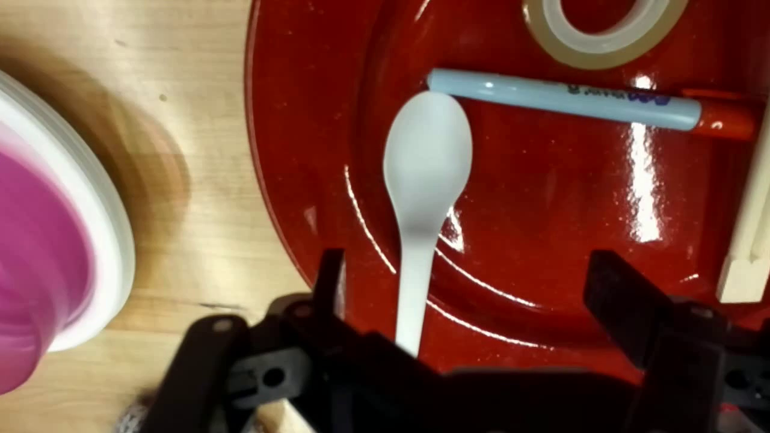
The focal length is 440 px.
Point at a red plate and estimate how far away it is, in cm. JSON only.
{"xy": [586, 184], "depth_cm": 17.1}
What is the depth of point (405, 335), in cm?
20.0
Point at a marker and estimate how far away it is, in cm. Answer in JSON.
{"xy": [712, 118], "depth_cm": 14.8}
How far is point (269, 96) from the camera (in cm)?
15.2
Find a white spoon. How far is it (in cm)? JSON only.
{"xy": [429, 149], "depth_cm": 16.7}
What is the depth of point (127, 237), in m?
0.198
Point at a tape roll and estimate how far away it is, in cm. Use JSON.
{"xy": [603, 50], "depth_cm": 14.4}
